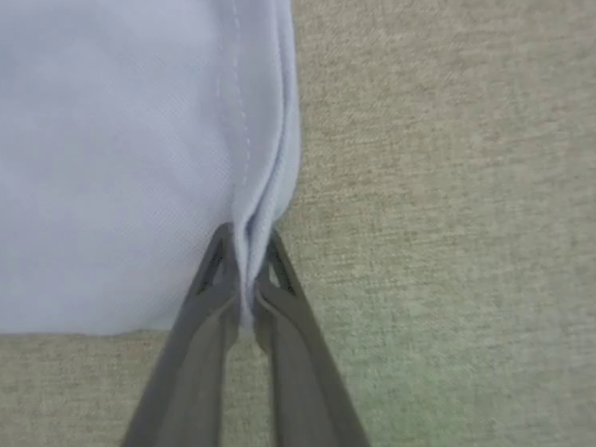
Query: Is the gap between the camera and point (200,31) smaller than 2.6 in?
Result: no
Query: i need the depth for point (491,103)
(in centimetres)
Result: 10.1 cm
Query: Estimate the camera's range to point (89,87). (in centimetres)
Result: 9.6 cm
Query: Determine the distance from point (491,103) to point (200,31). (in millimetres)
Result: 74 mm
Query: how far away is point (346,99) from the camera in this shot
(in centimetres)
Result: 10.0 cm
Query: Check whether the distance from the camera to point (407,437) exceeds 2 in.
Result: yes
